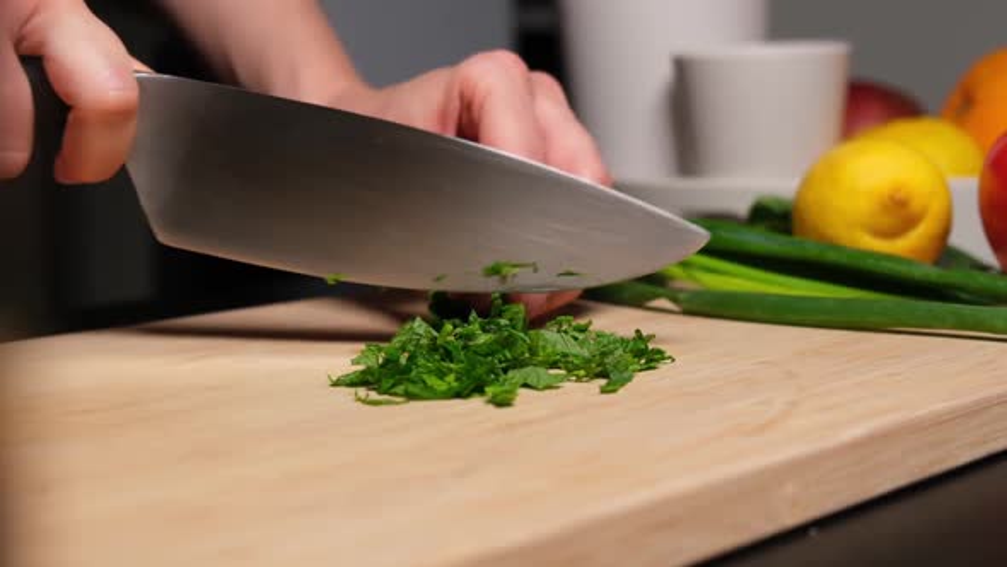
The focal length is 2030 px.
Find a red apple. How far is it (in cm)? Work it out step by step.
Location: (876, 105)
Edges: (847, 110), (919, 101)
Apparent span = sqrt((919 - 847)^2 + (110 - 101)^2) = 73 px
Actual span: about 3.9 cm
Distance = focal length * actual span / apparent span = 2030 * 3.9 / 73 = 108.5 cm
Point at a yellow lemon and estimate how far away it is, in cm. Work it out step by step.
Location: (876, 200)
Edges: (799, 188), (949, 212)
Apparent span = sqrt((949 - 799)^2 + (212 - 188)^2) = 152 px
Actual span: about 6.3 cm
Distance = focal length * actual span / apparent span = 2030 * 6.3 / 152 = 84.1 cm
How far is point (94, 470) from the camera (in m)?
0.60
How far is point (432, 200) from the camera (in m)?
0.71
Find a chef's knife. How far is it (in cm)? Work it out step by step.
Location: (374, 198)
Edges: (41, 122), (697, 250)
Apparent span = sqrt((697 - 41)^2 + (250 - 122)^2) = 668 px
Actual span: about 23.6 cm
Distance = focal length * actual span / apparent span = 2030 * 23.6 / 668 = 71.7 cm
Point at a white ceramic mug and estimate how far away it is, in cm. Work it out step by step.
Location: (758, 106)
Edges: (676, 132), (845, 82)
Apparent span = sqrt((845 - 676)^2 + (132 - 82)^2) = 176 px
Actual span: about 8.4 cm
Distance = focal length * actual span / apparent span = 2030 * 8.4 / 176 = 96.9 cm
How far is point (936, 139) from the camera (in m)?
0.90
